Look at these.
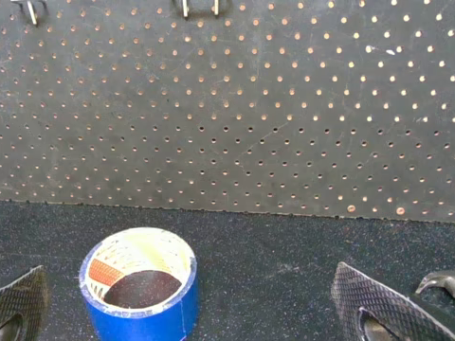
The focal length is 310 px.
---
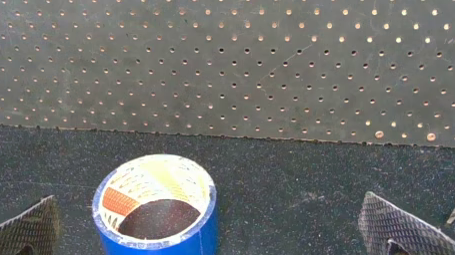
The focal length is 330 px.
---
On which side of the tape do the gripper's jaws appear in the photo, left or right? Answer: right
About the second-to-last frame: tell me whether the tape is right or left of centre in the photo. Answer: left
